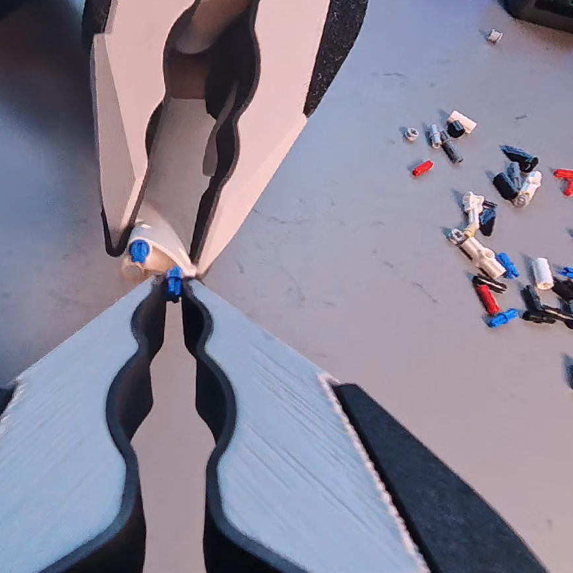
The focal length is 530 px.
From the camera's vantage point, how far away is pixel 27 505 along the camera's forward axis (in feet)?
0.213

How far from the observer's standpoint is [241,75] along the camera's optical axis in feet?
0.624

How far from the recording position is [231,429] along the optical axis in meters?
0.092

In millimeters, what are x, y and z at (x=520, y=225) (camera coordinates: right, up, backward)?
(127, 31, -346)

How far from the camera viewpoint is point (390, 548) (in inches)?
2.73

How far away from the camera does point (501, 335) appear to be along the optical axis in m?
0.288

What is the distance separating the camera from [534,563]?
7.2 cm

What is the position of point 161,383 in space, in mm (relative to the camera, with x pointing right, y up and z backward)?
(-50, -39, -199)

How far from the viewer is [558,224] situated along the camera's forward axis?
359mm

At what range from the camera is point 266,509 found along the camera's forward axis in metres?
0.072

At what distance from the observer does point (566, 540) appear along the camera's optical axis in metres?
0.234
